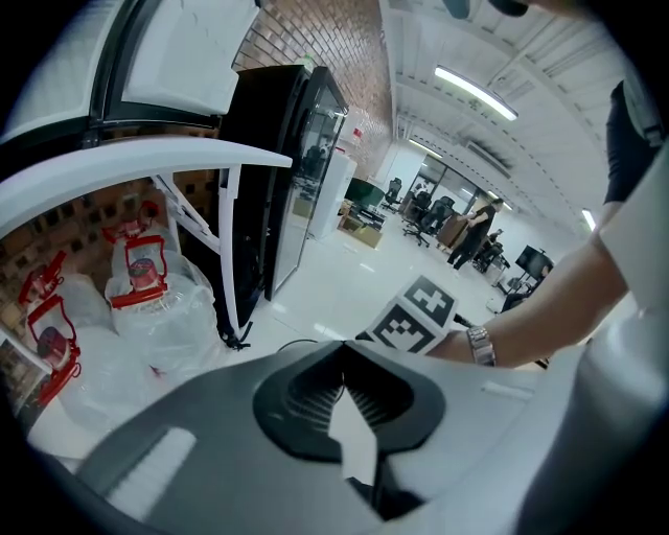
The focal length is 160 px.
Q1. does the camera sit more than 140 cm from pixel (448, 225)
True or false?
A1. true

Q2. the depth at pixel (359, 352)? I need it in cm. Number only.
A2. 8.8

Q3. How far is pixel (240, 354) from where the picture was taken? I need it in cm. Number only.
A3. 57.1

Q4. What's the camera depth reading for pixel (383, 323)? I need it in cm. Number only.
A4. 16.0

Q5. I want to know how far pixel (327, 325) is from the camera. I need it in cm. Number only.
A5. 88.2

